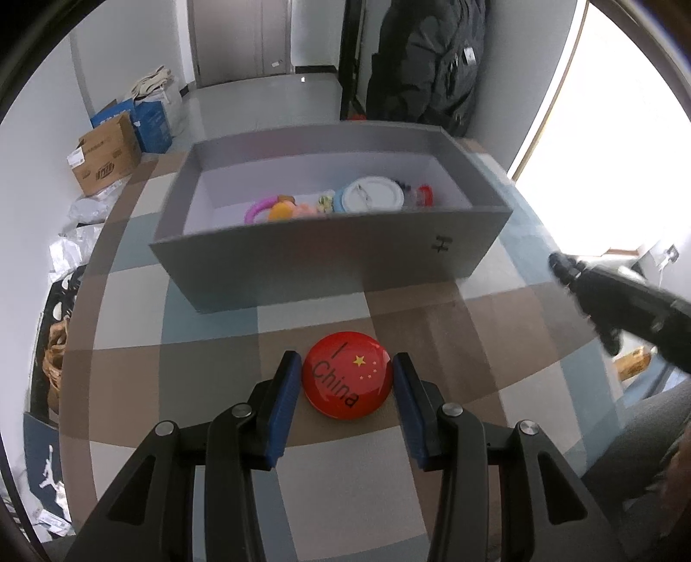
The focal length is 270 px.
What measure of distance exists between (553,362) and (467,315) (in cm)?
7.7

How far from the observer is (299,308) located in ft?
0.490

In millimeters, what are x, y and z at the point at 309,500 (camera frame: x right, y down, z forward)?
(-16, 96, 97)

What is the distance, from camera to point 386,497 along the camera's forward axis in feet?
0.326

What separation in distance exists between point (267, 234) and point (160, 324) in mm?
97

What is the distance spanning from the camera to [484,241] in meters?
0.136

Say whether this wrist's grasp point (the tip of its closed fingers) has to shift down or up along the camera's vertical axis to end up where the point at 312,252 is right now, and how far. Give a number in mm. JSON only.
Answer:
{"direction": "up", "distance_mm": 54}

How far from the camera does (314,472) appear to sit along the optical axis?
0.105m

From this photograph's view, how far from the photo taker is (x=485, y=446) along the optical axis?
0.058m

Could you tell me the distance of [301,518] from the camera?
0.091 m

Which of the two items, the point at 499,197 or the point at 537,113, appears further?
the point at 537,113

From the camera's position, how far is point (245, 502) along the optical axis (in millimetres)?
43

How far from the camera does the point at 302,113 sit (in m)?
1.181

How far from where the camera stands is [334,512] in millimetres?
94

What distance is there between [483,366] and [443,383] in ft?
0.096

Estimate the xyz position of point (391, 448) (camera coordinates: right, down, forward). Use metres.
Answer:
(0.023, 0.075, 0.113)

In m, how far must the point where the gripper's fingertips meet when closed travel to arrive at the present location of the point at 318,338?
0.021

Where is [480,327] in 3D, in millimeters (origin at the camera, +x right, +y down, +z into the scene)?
(85, 20, 151)

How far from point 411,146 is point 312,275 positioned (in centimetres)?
12.9

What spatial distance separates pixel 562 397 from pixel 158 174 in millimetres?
408

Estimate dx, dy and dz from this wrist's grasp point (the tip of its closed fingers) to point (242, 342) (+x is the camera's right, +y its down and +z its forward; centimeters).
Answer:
(-5.5, -0.9, 0.5)

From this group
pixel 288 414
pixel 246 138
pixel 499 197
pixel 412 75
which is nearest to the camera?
pixel 288 414

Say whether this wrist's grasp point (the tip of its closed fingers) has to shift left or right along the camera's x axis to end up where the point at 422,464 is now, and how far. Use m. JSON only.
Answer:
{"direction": "right", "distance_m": 0.023}

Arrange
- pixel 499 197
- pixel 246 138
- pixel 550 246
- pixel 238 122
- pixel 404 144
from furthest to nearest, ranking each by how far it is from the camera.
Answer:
pixel 238 122, pixel 550 246, pixel 404 144, pixel 246 138, pixel 499 197

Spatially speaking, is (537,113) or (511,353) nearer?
(511,353)

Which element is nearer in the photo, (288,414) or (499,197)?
(288,414)
